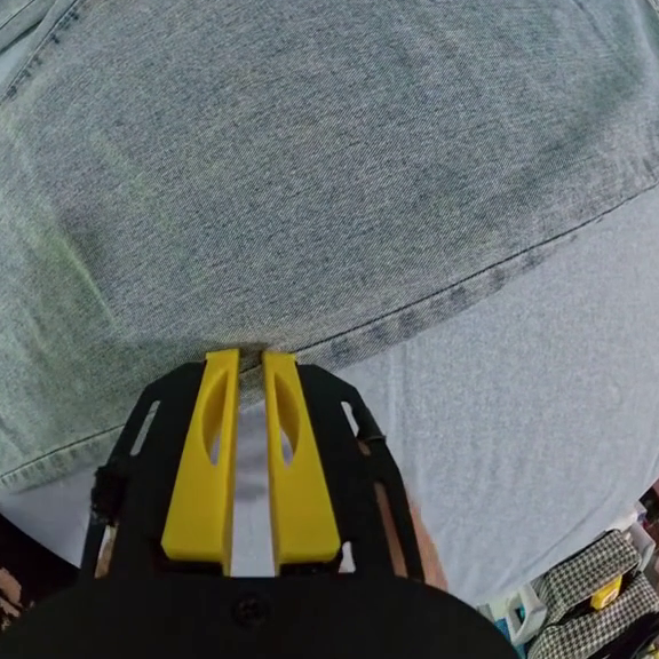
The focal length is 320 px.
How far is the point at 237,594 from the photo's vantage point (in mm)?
40

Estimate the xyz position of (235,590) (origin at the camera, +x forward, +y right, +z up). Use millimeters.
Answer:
(41, -14, -45)

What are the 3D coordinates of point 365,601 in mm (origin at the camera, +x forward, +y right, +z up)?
(43, 9, -47)

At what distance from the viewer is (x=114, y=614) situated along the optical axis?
1.19 inches

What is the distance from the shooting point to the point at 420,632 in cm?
3.9

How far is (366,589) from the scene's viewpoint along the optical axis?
4.5cm

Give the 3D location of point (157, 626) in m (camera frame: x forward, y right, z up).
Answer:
(0.031, -0.025, -0.048)

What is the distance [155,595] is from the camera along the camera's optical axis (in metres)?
0.036

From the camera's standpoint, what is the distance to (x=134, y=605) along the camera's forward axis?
3.3cm

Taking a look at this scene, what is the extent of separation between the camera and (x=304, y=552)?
56 mm

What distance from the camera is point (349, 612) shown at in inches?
1.62

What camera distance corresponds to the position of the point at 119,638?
0.027 m
